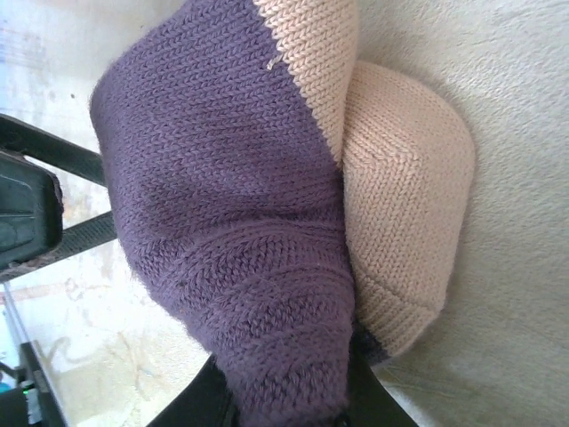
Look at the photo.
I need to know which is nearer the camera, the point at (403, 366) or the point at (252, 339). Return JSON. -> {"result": "point at (252, 339)"}
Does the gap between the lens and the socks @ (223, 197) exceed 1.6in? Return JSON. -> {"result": true}
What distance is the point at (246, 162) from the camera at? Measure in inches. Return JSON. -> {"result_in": 2.9}
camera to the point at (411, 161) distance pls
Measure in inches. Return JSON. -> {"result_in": 2.7}
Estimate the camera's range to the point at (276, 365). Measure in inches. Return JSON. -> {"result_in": 2.4}
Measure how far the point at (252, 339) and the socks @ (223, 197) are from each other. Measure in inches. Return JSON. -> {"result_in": 1.1}
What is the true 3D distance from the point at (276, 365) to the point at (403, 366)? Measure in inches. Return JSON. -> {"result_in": 1.7}
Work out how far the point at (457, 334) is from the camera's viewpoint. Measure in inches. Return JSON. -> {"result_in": 3.1}
